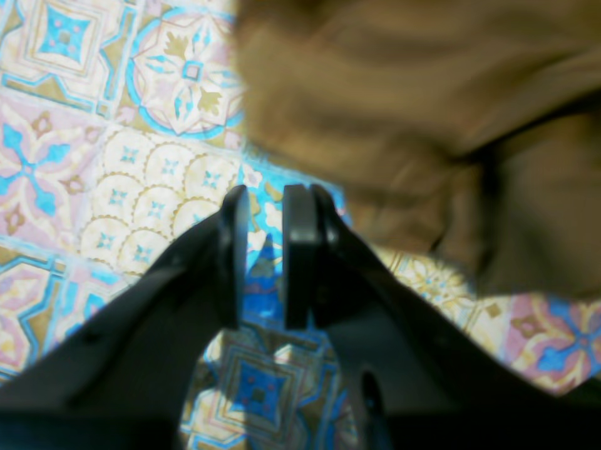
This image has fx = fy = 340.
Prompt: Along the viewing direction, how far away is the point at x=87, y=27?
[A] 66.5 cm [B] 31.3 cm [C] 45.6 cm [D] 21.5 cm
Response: D

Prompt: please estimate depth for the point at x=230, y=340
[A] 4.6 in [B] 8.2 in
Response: B

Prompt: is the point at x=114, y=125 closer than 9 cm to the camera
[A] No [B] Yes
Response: A

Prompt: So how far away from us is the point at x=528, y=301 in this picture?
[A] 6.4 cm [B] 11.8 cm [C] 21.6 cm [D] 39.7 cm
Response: C

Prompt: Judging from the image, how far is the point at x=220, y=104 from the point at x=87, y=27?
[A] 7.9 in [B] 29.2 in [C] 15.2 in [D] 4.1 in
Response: D

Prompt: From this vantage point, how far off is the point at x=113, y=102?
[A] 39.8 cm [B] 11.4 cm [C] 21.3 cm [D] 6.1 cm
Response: C

